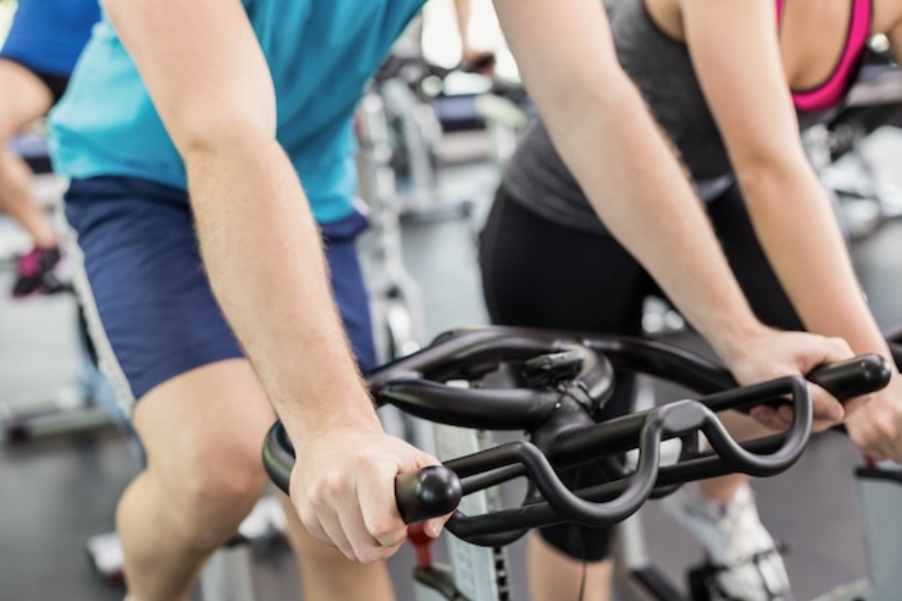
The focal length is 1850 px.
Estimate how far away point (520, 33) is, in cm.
189.3
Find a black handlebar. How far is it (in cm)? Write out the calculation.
Pixel: (571, 423)
Endpoints: (268, 444), (886, 379)
Apparent size = √((886 − 268)² + (444 − 379)²) = 621 px
Real size ≈ 52.5 cm
Distance = focal length × real size ÷ apparent size = 1850 × 52.5 ÷ 621 = 156.4 cm
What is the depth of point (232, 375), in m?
1.977
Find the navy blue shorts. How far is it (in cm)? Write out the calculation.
Pixel: (175, 278)
Endpoints: (79, 247), (371, 327)
Apparent size = √((371 − 79)² + (327 − 247)²) = 303 px
Real size ≈ 33.3 cm
Distance = focal length × real size ÷ apparent size = 1850 × 33.3 ÷ 303 = 203.3 cm
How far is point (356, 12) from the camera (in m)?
1.926
